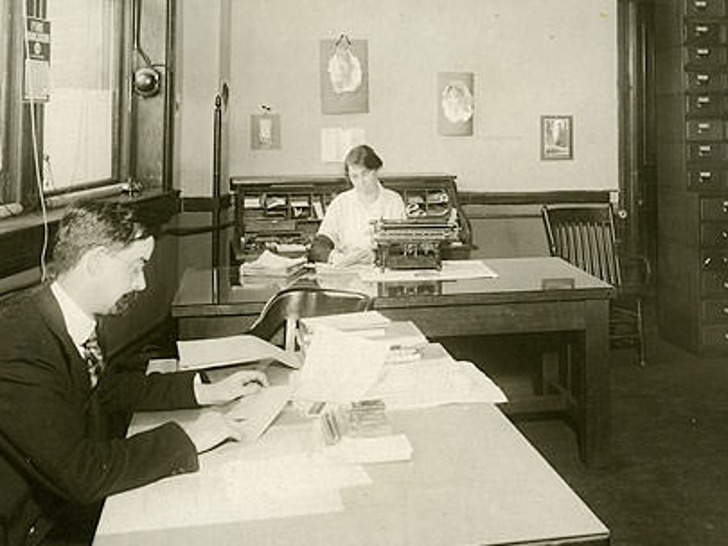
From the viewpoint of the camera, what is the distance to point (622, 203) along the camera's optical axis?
579 centimetres

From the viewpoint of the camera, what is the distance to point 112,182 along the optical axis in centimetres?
448

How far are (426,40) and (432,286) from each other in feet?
8.52

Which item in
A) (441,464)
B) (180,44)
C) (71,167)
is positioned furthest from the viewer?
(180,44)

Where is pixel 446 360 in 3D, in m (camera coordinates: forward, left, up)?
(2.20, -0.20, -0.21)

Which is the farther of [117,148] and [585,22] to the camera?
[585,22]

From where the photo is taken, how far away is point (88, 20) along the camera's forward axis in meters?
4.05

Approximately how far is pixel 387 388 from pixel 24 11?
2.09 metres

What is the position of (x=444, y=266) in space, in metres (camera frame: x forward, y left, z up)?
(3.80, -0.34, 0.03)

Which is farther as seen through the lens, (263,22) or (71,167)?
(263,22)

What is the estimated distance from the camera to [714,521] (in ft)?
10.1

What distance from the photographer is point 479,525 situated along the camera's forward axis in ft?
4.33

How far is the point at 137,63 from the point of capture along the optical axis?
4.59 metres

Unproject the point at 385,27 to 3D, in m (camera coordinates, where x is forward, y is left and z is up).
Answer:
(5.46, -0.13, 1.50)

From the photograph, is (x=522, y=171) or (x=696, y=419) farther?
(x=522, y=171)

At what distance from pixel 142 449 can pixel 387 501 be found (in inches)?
16.8

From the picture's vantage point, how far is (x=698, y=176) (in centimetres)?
529

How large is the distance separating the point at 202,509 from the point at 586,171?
4.69 meters

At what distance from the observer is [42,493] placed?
6.16ft

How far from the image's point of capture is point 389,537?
129cm

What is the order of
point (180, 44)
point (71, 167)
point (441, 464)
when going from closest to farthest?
point (441, 464) → point (71, 167) → point (180, 44)

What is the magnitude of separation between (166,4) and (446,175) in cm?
183

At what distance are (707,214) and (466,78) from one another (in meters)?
1.68
